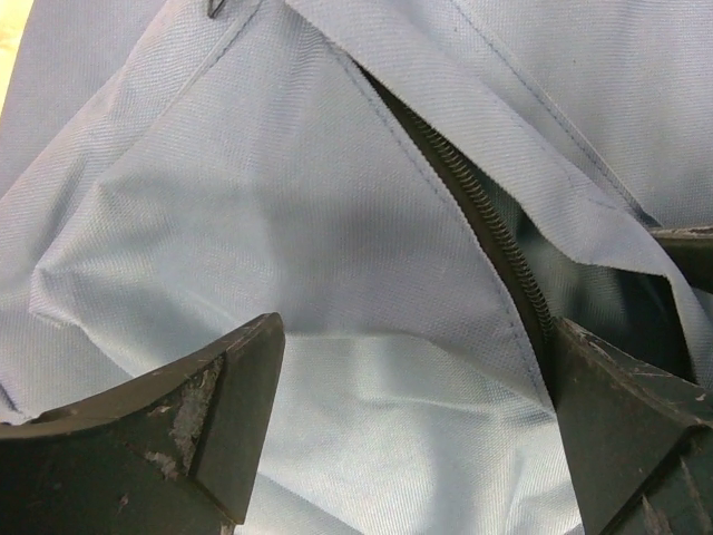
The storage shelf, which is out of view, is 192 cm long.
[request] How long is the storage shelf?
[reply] 192 cm
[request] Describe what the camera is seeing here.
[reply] A close view shows wrinkled, light grey-blue fabric with stitched seams and a dark zipper along an opening. Two dark, scuffed gripper fingers reach in from the lower left and lower right. A small patch of yellow shows in the top left corner.
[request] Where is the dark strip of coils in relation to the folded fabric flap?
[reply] Next to the flap's edge
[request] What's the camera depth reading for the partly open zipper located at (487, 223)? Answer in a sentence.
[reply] That's 142 millimeters.
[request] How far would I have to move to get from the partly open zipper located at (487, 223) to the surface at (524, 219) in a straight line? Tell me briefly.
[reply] Around 26 millimeters, point to point.
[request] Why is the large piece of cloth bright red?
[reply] The cloth isn't red; it's a light grey-blue.
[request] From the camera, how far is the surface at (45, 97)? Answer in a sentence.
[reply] The surface at (45, 97) sits about 181 millimeters away.
